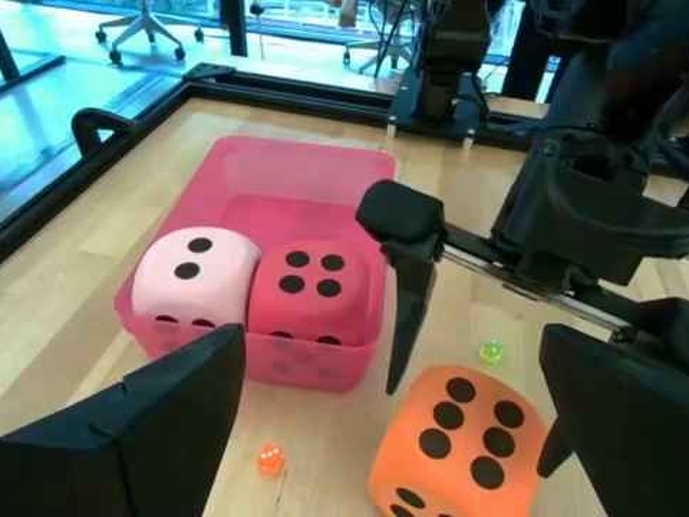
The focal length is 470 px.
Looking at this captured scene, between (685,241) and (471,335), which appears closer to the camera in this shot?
(685,241)

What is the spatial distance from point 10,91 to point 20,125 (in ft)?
1.365

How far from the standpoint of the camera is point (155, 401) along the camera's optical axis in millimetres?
68

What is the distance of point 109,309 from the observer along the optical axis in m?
0.386

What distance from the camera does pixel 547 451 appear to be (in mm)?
229

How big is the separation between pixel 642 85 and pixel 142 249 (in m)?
0.407

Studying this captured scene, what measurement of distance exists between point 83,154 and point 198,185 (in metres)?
0.200

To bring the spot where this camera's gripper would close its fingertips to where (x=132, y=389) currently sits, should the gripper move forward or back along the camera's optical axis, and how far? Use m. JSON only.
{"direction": "back", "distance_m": 0.038}

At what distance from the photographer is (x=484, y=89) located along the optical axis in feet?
2.039

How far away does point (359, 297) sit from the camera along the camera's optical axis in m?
0.314

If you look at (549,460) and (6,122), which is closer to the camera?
(549,460)

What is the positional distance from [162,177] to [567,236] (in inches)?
18.13

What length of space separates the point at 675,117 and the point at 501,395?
160 millimetres

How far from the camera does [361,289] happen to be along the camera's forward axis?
0.319 m

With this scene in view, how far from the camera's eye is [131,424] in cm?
6.2

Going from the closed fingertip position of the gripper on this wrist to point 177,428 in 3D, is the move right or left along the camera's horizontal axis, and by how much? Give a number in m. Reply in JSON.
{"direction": "left", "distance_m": 0.037}

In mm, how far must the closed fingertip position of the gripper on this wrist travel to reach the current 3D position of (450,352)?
283

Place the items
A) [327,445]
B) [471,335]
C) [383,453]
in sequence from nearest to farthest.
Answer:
[383,453]
[327,445]
[471,335]

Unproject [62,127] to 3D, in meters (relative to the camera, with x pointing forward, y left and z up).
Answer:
(2.236, 1.362, 0.634)

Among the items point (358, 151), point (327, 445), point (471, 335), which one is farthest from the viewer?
point (358, 151)

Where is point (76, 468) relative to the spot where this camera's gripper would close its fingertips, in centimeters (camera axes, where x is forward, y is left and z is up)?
(-5.8, 4.0, -0.3)

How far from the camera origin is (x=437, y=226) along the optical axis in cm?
22.9

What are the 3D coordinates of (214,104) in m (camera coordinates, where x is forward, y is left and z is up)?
(0.673, 0.188, 0.223)

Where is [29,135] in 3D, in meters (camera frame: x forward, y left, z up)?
(2.167, 1.476, 0.575)

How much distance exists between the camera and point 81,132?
1.834 ft

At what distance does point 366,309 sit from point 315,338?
4.0 centimetres
